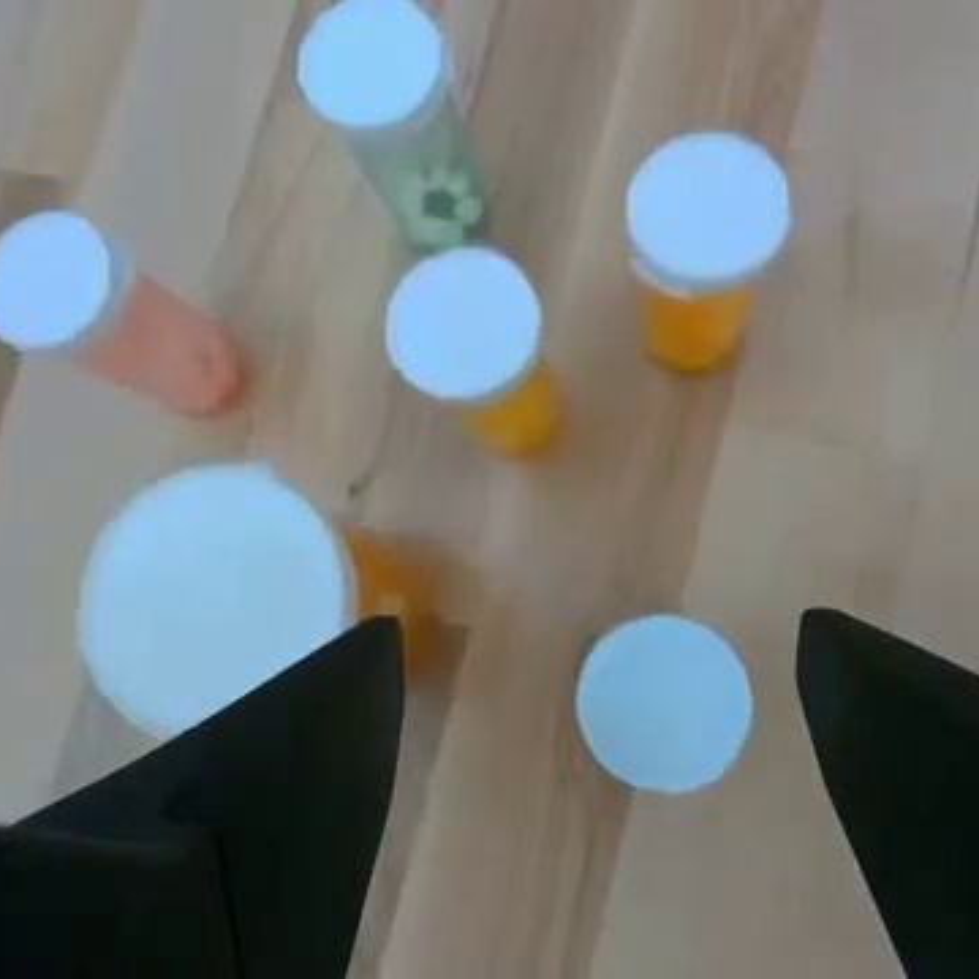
- If I put my fingers on the left side of the white round cap at (664, 694), from the camera's view, are they between the white round cap at (664, 694) and the small white-capped bottle at (376, 63)?
a. yes
b. no
- a
- After rotating the picture half a turn, is the pink bottle at (74, 303) on the left or right of the small white-capped bottle at (376, 63)?
a. right
b. left
- a
- A person stands across from the camera looking straight at it. To that person, is the white round cap at (664, 694) on the right or left side of the pink bottle at (74, 303)?
a. left
b. right
- a
